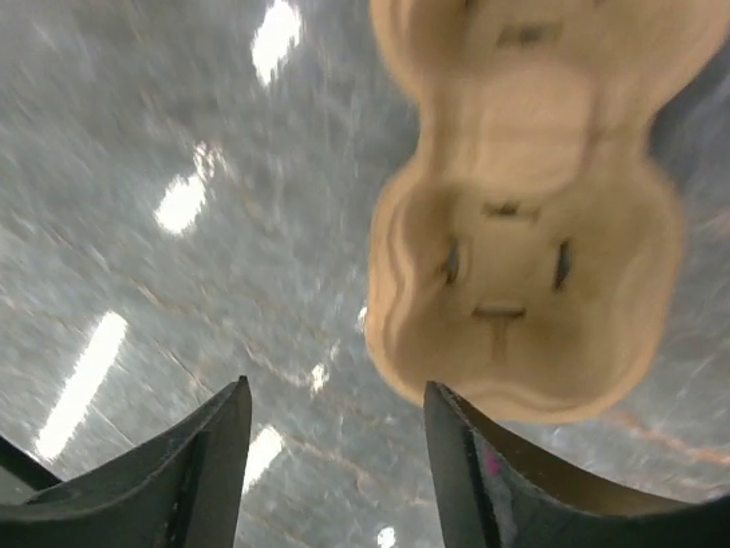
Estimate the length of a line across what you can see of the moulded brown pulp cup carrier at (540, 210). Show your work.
Physical size ≈ 10.2 cm
Endpoints: (377, 208), (682, 212)
Size in the image = √((682 - 377)² + (212 - 208)²) = 305 px
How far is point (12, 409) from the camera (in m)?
0.338
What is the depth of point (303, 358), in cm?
27.6
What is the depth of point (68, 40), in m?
0.239
